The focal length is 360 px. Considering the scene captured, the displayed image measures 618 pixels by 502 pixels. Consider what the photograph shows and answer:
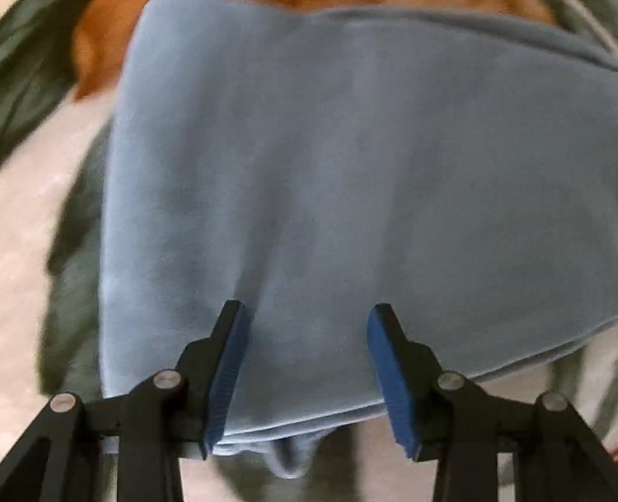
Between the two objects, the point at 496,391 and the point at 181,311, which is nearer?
the point at 181,311

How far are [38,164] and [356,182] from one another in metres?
0.18

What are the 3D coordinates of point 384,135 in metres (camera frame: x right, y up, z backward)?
(0.032, 0.048, -0.144)

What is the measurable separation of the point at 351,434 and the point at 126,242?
0.428 ft

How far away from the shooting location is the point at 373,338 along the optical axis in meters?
0.11

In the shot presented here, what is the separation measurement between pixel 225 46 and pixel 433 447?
16.5 centimetres

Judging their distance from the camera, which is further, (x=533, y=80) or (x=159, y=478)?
(x=533, y=80)

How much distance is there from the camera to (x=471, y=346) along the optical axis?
12.8 centimetres

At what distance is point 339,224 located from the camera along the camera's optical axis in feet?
0.45

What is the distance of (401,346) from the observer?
0.313 feet

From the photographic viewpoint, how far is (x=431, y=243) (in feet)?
0.45

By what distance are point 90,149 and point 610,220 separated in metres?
0.28

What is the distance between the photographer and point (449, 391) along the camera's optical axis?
0.07 metres

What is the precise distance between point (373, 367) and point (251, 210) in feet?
0.25

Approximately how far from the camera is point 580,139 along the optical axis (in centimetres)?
14.6

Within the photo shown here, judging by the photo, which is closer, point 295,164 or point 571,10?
point 295,164

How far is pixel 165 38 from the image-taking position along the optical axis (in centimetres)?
13.1

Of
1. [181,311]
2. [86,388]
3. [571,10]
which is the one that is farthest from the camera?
[571,10]

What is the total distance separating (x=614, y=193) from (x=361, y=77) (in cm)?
15.6

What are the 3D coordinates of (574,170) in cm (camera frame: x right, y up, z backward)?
(13.6, 3.8, -14.4)

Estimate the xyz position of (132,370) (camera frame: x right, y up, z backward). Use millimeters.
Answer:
(-69, -49, -124)

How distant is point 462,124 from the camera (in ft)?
0.47

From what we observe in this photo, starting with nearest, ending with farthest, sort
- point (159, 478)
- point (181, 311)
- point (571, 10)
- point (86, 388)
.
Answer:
point (159, 478) → point (181, 311) → point (86, 388) → point (571, 10)
